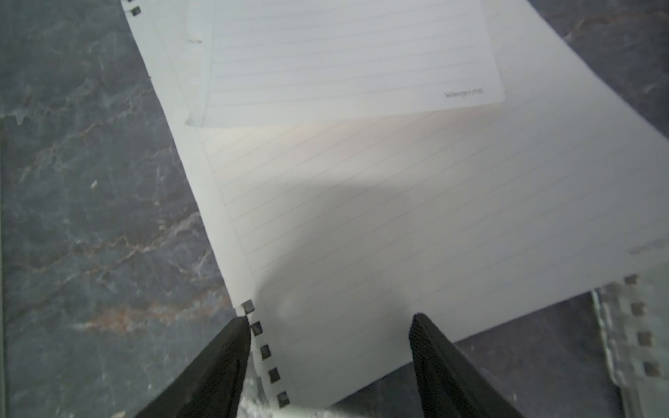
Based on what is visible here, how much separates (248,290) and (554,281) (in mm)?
131

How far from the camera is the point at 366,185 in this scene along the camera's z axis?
10.9 cm

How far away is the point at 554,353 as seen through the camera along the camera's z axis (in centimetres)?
9.3

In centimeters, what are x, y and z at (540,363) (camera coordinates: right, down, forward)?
(8.4, 5.9, 9.3)

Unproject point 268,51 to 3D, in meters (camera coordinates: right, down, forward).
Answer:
(-0.032, -0.074, 0.123)

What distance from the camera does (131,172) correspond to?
4.80 inches

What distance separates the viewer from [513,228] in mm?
101

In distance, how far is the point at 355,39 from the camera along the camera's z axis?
0.390ft

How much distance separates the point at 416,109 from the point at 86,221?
175 mm

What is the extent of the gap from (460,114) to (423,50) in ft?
0.115

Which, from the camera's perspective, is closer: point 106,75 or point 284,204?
point 284,204

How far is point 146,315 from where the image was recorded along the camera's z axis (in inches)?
4.36

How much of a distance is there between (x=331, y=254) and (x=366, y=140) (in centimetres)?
5.2

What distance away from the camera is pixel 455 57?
11.3cm

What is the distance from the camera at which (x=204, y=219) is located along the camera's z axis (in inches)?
4.50

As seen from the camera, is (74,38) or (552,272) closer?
(552,272)

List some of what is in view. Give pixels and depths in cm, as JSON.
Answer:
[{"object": "large lined page", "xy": [398, 217], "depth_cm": 10.6}, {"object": "smaller lined page", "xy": [344, 54], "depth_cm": 11.8}]
